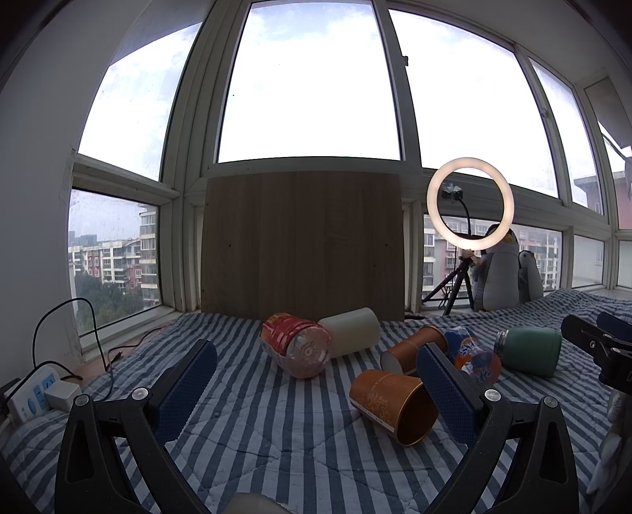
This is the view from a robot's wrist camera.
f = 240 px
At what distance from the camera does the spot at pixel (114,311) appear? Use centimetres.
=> Around 43.2cm
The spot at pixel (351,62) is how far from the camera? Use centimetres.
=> Around 62.6cm
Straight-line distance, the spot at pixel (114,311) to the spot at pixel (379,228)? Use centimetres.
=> Around 70.5cm
